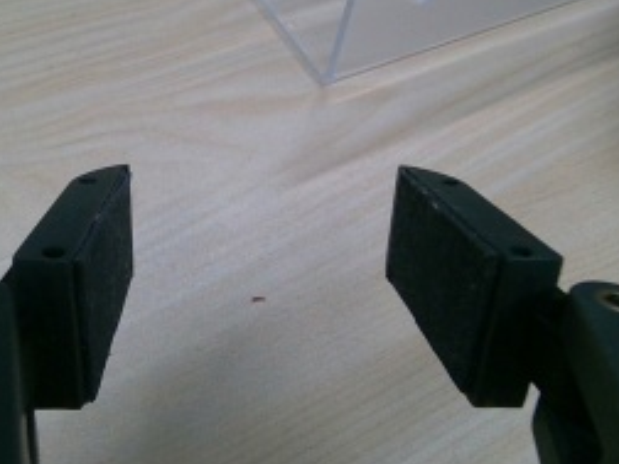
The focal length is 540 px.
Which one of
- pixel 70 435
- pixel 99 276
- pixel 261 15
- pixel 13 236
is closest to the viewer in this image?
pixel 99 276

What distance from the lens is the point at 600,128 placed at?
20.3 cm

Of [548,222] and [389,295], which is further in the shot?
[548,222]

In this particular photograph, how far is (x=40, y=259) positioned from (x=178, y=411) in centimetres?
7.3

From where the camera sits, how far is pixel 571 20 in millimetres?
232

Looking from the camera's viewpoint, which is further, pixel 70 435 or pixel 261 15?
pixel 261 15

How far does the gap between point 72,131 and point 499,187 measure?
139 mm

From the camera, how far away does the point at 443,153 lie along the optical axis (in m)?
0.18

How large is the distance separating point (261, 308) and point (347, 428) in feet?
0.12

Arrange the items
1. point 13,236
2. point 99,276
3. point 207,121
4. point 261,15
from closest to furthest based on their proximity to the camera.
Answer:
point 99,276, point 13,236, point 207,121, point 261,15

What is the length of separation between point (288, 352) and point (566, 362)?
77 mm

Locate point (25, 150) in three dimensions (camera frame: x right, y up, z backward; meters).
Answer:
(-0.089, 0.025, -0.156)

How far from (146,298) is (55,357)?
6.9 cm

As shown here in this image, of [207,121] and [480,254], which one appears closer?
[480,254]

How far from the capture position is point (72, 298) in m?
0.07

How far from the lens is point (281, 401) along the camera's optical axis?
0.14 m

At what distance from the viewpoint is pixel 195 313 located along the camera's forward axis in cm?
14.1

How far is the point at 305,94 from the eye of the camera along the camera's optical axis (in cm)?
18.8

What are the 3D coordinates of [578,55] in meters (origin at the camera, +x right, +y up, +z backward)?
(0.103, 0.069, -0.222)

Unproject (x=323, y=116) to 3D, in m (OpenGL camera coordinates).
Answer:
(0.004, 0.040, -0.184)

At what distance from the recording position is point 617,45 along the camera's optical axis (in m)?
0.23

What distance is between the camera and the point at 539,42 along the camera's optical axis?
0.22 m

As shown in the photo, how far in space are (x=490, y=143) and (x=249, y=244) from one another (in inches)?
3.63
